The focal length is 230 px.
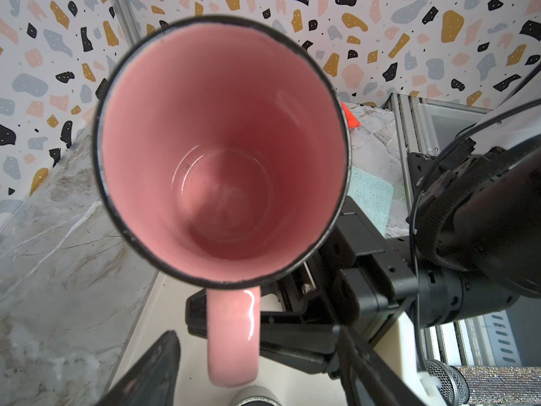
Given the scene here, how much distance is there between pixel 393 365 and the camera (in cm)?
10.6

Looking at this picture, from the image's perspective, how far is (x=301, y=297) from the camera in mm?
122

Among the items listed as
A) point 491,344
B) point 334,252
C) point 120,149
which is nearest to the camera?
point 120,149

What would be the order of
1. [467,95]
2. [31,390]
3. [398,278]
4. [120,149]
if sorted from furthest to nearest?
[467,95], [31,390], [398,278], [120,149]

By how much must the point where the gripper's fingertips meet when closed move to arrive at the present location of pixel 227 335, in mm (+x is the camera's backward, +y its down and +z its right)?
(10, -9, -11)

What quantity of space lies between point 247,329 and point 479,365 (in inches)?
17.28

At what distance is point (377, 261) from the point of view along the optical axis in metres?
0.105

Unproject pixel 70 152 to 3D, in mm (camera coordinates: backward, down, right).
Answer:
(-485, -105, -442)

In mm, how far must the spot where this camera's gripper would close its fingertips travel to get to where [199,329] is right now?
45

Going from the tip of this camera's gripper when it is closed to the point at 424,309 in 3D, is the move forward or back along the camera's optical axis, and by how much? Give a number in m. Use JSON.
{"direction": "forward", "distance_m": 0.043}

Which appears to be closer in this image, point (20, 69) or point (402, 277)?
point (402, 277)

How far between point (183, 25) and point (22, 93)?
0.551 metres

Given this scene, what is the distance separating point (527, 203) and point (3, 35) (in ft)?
2.176

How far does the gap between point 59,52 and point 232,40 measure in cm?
60.7

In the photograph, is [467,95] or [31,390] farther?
[467,95]

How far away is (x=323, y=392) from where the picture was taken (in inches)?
11.90

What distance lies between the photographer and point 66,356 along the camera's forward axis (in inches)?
11.56

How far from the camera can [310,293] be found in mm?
119

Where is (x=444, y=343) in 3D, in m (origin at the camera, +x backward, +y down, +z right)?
(-0.350, 0.199, 0.263)

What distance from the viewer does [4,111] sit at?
379 mm

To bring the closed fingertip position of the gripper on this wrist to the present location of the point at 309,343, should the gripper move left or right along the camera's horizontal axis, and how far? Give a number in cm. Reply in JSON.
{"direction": "right", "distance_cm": 2.4}

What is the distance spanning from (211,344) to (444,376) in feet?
1.184

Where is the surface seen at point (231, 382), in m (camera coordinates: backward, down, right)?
(-0.083, 0.063, -0.015)

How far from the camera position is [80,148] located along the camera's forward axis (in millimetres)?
479

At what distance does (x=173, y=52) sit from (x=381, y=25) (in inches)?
25.88

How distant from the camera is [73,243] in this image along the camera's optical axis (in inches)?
14.72
